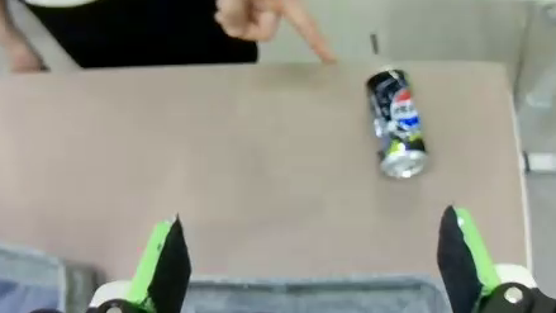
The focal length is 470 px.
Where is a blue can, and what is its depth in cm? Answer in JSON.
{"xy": [397, 123], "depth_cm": 48.2}
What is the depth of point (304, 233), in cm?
48.0
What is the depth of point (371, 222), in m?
0.476
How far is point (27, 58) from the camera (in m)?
0.723
